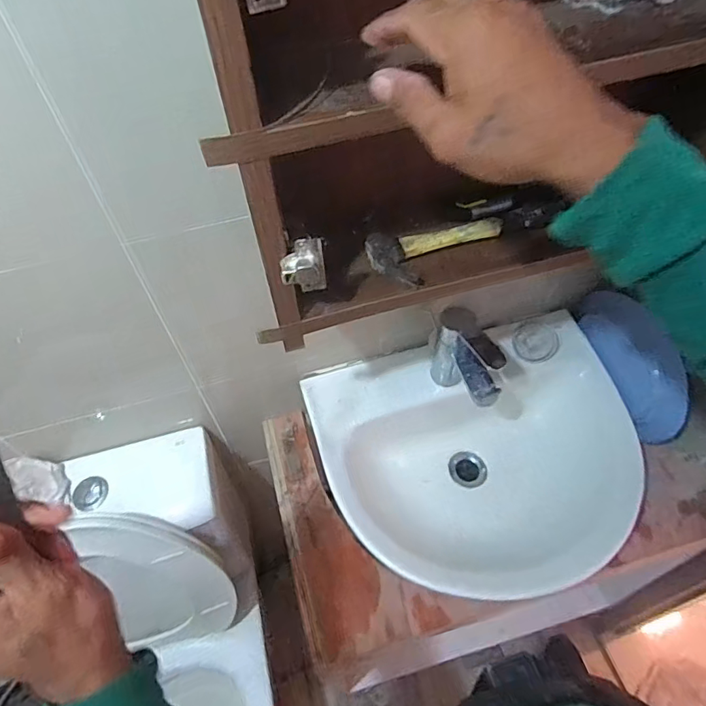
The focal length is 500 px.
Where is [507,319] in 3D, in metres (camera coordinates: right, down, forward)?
(0.266, -0.060, 0.878)

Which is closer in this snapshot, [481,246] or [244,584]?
[481,246]

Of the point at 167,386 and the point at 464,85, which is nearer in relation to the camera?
the point at 464,85

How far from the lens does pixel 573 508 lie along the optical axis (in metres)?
0.777

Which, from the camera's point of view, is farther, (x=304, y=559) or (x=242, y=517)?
(x=242, y=517)

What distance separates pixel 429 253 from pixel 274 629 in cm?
110.6

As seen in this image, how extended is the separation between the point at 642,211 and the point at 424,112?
0.415 feet

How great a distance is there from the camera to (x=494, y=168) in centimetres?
26.7

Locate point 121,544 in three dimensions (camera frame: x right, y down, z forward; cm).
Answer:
(-32.4, 26.7, 71.1)

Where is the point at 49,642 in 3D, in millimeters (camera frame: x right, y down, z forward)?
(-174, 165, 293)

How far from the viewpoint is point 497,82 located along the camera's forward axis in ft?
0.800

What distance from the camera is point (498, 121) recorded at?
253 mm

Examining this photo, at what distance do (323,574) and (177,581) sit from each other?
44.7 cm

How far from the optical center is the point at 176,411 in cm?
100.5

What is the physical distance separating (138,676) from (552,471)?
0.653 meters

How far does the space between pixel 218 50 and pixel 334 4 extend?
0.536 ft

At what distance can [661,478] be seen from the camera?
2.538 ft

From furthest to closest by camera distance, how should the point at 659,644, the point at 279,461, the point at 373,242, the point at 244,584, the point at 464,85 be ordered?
1. the point at 659,644
2. the point at 244,584
3. the point at 279,461
4. the point at 373,242
5. the point at 464,85

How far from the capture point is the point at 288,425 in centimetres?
88.8

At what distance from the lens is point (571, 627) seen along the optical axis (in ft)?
4.020

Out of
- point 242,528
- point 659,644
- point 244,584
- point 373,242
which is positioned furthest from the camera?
point 659,644

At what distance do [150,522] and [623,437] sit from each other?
27.82 inches

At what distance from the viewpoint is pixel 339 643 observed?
0.706 meters
